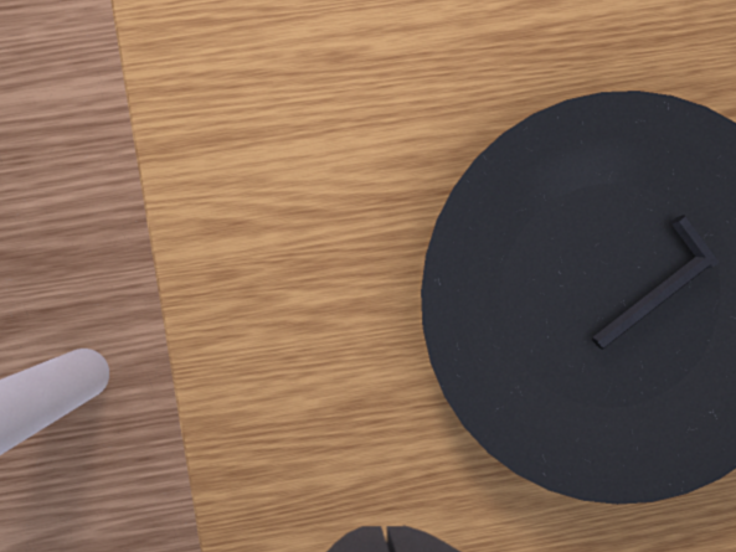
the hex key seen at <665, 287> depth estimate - 30.0cm
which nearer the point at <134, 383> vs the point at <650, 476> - the point at <650, 476>
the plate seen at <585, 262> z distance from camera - 30.4cm
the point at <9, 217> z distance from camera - 92.6cm
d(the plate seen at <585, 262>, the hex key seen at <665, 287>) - 4.5cm
